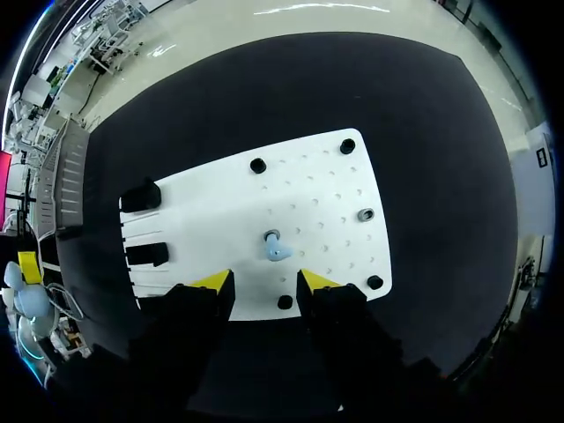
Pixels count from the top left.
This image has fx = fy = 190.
Prompt: Is the spot at (160, 126) at less than 90 millimeters from the camera?
A: No
B: Yes
Response: A: No

Prompt: Range to the spot at (308, 341)?
A: 99 millimeters
B: 147 millimeters
C: 217 millimeters
D: 67 millimeters
Response: B: 147 millimeters

Prompt: How far away does the spot at (348, 179) sit from the point where this was shot?
A: 326 millimeters
B: 151 millimeters
Response: B: 151 millimeters

Prompt: 60 millimeters: is the spot at (419, 257) farther than that from the camera?
A: No
B: Yes
Response: B: Yes

Prompt: If I'm looking through this camera, how far away is the spot at (283, 205)?
A: 106 millimeters
B: 159 millimeters
Response: B: 159 millimeters

Prompt: Depth to the spot at (285, 217), please.
A: 75 millimeters
B: 157 millimeters
C: 330 millimeters
D: 691 millimeters
Response: B: 157 millimeters

Prompt: From the spot at (398, 145), how far is the spot at (160, 126)?
A: 166 millimeters
B: 283 millimeters
Response: B: 283 millimeters

Prompt: Depth reading at the spot at (398, 145)?
A: 151 millimeters
B: 307 millimeters
Response: A: 151 millimeters

